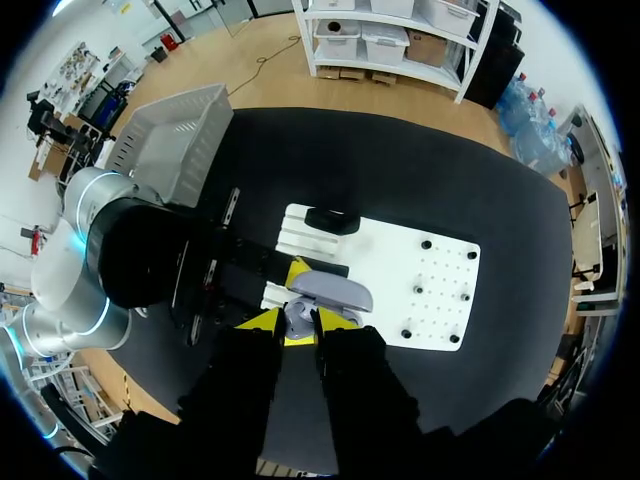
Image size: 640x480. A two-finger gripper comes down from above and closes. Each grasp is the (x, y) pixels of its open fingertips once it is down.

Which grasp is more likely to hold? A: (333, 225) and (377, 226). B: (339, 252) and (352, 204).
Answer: B

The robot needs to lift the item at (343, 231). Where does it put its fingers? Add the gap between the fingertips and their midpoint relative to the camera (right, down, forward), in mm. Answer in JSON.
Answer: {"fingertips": [[328, 242], [337, 207]], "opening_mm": 48, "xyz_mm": [33, -11, 272]}

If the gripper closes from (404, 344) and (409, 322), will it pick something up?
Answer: Yes

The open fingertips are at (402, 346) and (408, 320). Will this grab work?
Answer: Yes

